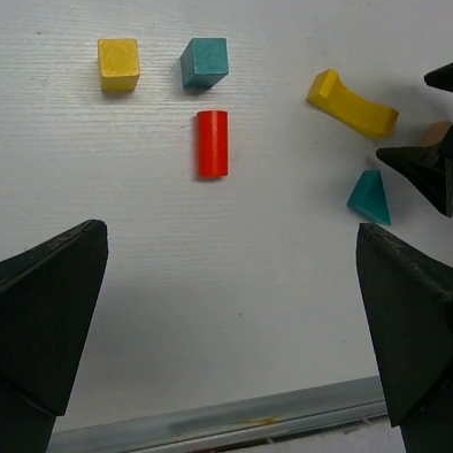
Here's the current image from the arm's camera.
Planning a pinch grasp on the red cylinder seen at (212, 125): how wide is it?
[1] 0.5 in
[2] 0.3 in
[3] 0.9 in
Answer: [3]
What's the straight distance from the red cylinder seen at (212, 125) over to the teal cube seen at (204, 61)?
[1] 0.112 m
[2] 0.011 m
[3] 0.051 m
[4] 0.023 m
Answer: [3]
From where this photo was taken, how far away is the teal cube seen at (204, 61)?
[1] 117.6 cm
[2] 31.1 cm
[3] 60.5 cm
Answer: [2]
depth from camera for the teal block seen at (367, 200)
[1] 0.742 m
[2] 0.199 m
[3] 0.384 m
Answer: [3]
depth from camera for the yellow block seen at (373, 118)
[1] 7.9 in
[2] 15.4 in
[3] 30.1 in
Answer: [2]
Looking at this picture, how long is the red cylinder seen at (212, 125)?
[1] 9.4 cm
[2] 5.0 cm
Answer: [2]
